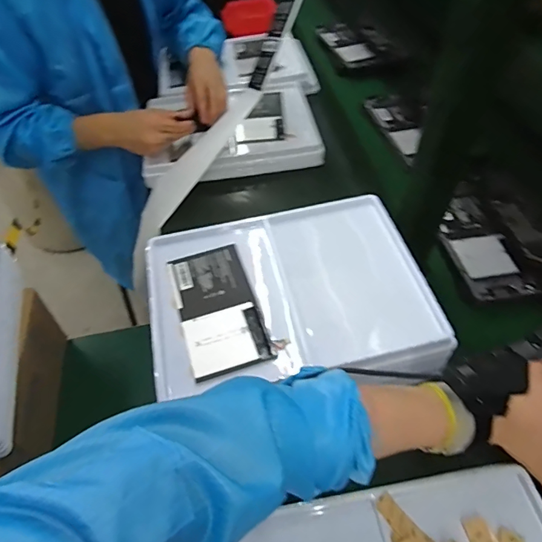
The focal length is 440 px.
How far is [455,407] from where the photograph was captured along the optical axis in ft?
1.316

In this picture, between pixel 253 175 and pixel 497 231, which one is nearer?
pixel 497 231

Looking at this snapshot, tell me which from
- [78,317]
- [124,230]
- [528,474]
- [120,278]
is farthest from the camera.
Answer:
[78,317]

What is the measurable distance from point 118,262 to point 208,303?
2.202ft

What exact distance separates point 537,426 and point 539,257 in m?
0.294

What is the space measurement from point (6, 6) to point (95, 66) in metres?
0.145

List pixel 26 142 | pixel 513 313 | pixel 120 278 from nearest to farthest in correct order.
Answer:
1. pixel 513 313
2. pixel 26 142
3. pixel 120 278

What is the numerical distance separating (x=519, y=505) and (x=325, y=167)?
0.597m

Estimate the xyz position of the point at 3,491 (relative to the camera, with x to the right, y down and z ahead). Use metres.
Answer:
(-0.133, 0.110, 0.221)

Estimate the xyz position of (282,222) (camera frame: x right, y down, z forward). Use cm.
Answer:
(1.5, -6.5, 60.3)

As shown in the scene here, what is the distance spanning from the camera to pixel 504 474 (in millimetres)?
464

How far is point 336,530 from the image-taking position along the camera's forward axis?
1.448 feet

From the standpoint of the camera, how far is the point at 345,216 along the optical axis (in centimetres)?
59.9

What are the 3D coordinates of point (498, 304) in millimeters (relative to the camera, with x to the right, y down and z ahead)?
(302, 45, 589)

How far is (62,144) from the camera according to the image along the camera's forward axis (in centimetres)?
79.1

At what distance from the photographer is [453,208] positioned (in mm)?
714

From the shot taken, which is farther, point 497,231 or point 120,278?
point 120,278

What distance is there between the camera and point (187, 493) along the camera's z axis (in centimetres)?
26.4

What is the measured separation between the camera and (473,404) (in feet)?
1.280

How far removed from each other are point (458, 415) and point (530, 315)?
252mm

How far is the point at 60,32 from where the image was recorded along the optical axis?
0.695 metres

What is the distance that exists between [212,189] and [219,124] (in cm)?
12.0

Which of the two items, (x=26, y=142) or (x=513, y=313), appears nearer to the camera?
(x=513, y=313)
